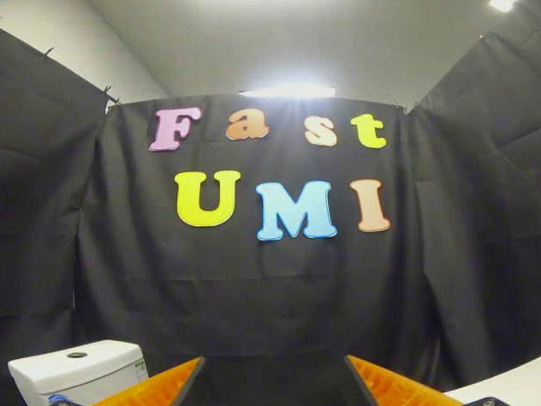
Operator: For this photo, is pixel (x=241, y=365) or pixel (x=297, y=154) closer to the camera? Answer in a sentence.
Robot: Looking at pixel (x=241, y=365) and pixel (x=297, y=154), the camera sits closer to pixel (x=241, y=365).
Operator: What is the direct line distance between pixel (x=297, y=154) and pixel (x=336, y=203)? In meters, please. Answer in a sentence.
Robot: distance from pixel (x=297, y=154) to pixel (x=336, y=203) is roughly 0.4 meters
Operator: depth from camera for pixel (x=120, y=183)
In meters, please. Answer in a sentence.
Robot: Pixel (x=120, y=183) appears at a camera distance of 1.3 meters.
